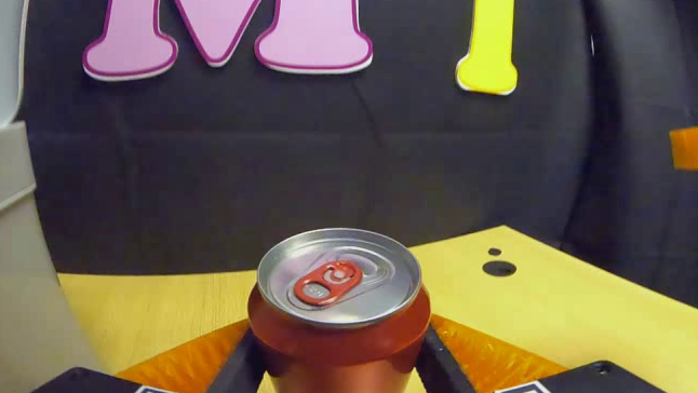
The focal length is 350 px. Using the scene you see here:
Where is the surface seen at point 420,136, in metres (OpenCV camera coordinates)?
(0.110, -0.102, 0.508)

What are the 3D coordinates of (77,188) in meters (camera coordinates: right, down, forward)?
(-0.366, 0.000, 0.363)

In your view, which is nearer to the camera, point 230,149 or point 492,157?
point 230,149

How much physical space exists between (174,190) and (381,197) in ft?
1.011

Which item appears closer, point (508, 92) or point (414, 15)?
point (414, 15)

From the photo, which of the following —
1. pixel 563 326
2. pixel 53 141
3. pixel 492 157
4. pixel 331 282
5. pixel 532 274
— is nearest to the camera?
pixel 331 282

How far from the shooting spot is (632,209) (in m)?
0.581

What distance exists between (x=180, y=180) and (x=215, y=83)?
0.491ft

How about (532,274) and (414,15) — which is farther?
(532,274)

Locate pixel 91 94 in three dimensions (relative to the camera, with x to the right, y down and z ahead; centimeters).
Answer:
(-31.1, -12.9, 31.3)

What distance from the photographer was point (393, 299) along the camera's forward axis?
0.104m

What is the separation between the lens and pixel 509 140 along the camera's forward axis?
57.7 centimetres

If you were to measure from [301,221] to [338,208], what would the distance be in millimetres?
60

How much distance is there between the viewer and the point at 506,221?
0.673 metres

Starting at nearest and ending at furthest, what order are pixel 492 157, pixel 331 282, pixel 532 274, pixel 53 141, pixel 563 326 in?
pixel 331 282 → pixel 53 141 → pixel 563 326 → pixel 532 274 → pixel 492 157

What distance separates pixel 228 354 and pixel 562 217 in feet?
2.735

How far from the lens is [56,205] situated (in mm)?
361

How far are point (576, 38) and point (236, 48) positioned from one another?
2.174 ft

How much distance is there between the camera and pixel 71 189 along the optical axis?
36.0 centimetres

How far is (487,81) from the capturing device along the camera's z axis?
0.504m

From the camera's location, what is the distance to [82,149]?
340 mm

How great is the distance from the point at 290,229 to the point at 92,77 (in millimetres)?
366

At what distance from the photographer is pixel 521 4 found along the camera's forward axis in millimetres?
464
